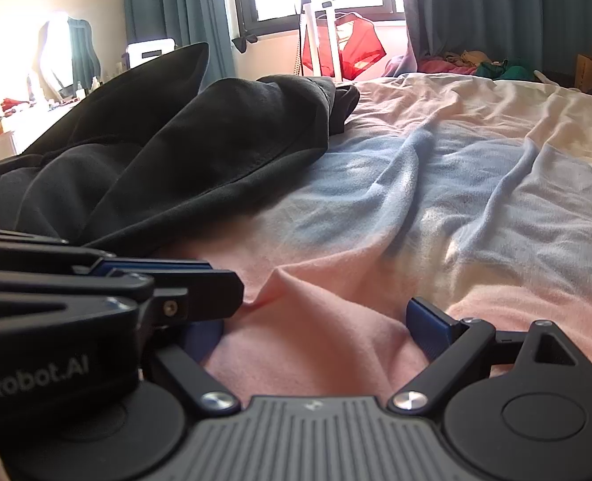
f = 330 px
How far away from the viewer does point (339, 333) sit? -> About 11.4 cm.
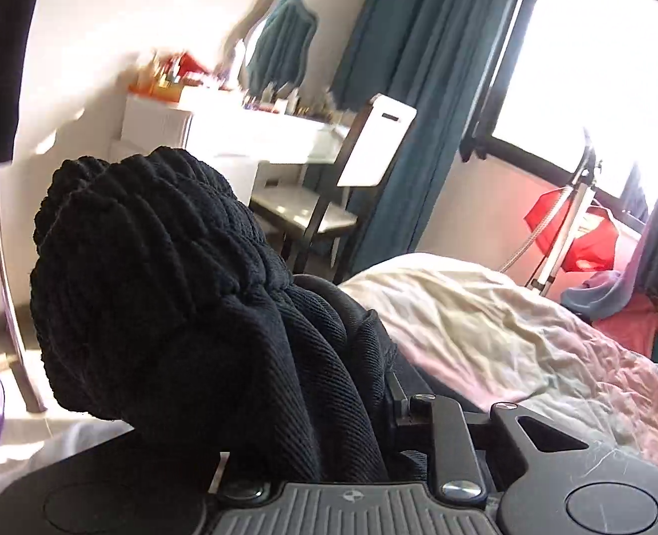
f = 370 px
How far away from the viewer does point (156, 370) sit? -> About 7.2 cm.
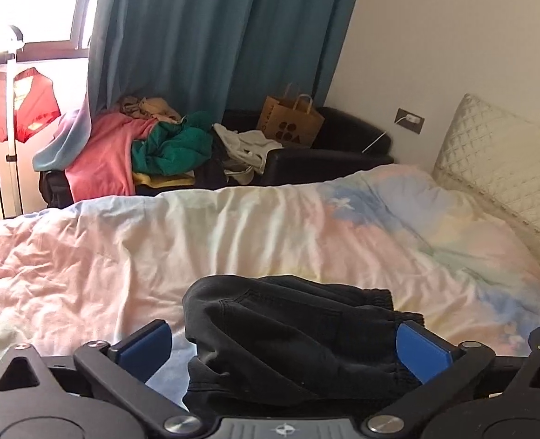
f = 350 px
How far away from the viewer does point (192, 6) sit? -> About 143.0 cm.
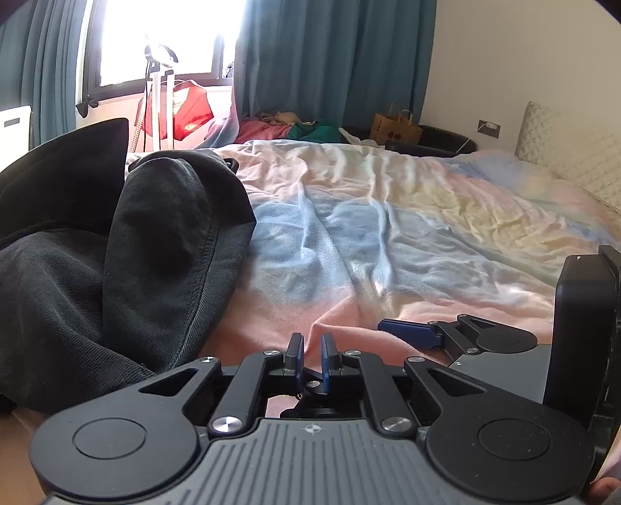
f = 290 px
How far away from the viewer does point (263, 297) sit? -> About 22.9 cm.
